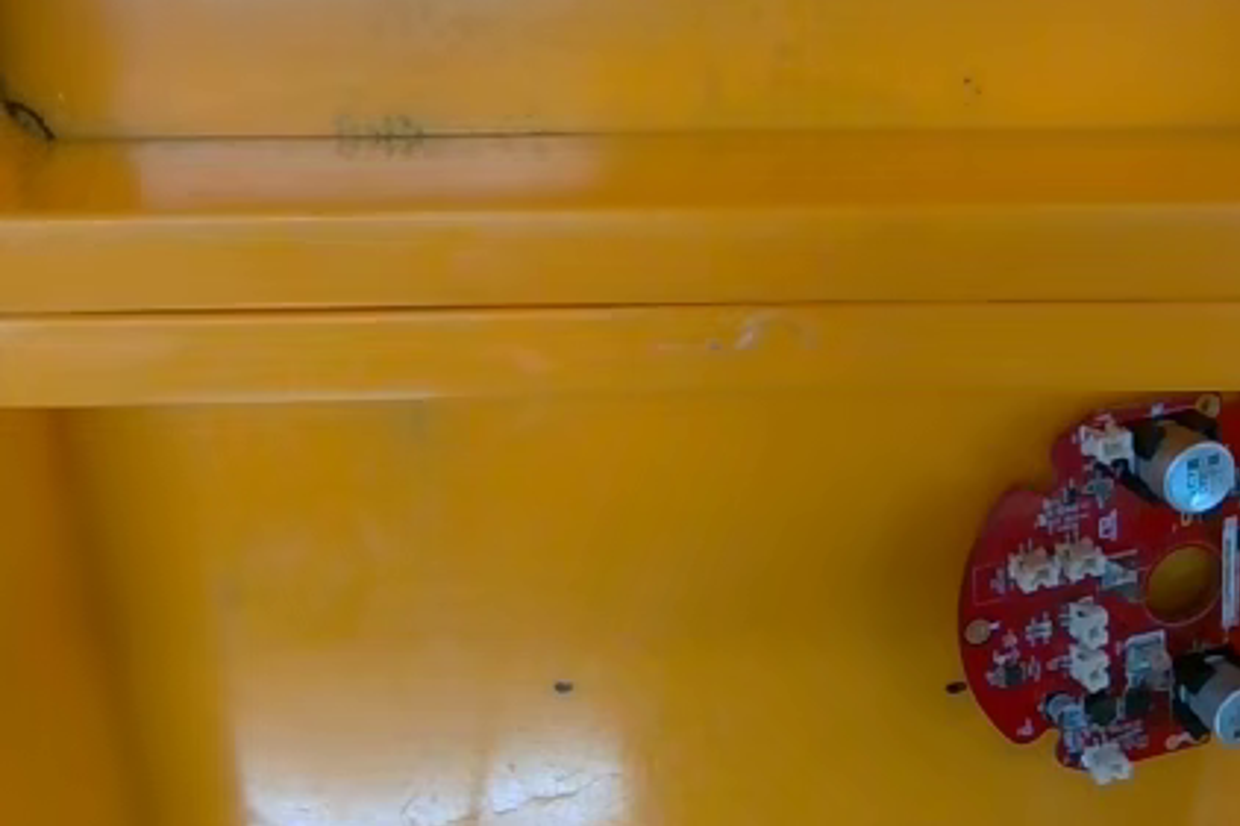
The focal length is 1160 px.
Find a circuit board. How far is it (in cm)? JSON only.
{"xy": [1071, 609], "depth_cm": 25.7}
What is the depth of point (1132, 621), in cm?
26.2
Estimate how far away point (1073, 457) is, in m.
0.25
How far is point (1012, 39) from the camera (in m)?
0.23
